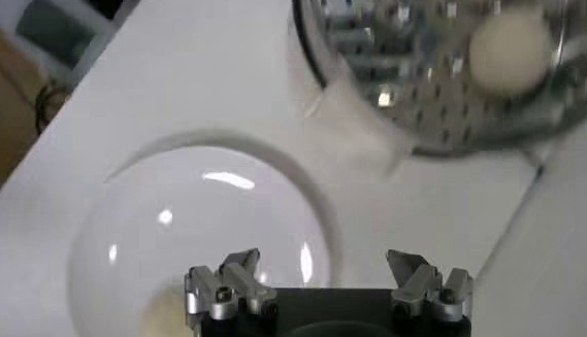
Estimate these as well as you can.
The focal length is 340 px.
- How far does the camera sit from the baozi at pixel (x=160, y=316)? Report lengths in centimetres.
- approximately 43 cm
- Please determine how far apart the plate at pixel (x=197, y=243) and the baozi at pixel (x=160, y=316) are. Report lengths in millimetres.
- approximately 103 mm
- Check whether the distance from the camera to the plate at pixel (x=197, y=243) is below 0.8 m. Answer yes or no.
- yes
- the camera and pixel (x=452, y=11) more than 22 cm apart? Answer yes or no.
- yes
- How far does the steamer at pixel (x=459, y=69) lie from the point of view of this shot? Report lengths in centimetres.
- approximately 33 cm
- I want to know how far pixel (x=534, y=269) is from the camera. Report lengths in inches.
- approximately 16 in
